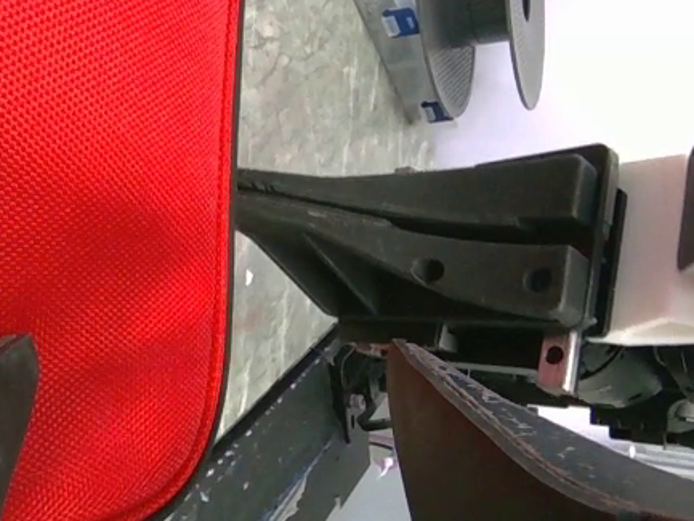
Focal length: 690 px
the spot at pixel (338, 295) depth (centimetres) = 26.9
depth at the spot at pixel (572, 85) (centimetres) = 75.4
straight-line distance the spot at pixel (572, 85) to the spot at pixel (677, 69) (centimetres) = 9.1
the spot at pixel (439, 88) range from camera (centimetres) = 59.8
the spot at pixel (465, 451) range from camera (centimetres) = 10.3
